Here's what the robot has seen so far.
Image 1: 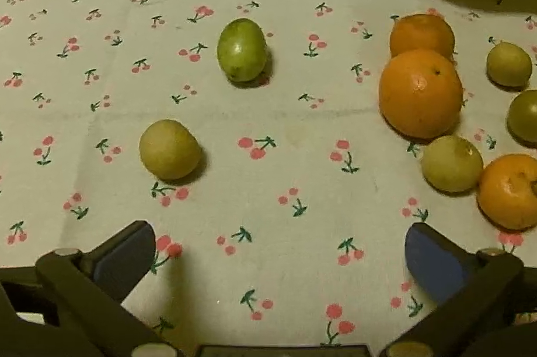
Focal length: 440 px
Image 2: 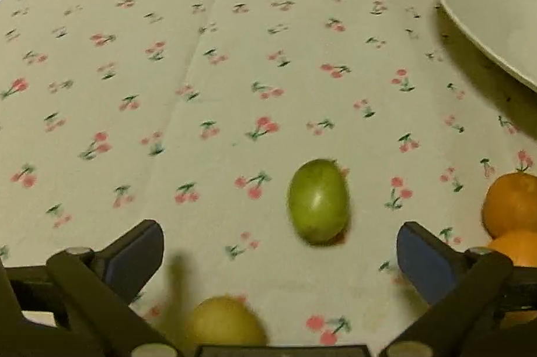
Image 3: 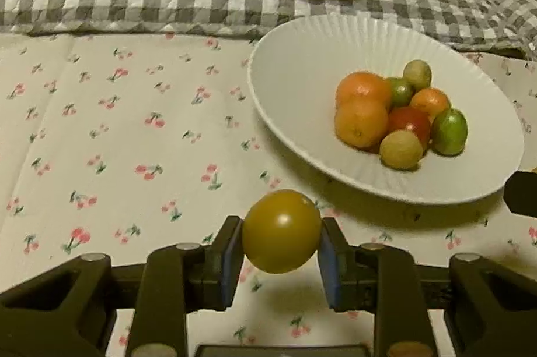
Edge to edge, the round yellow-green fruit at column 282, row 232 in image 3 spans 3 centimeters.
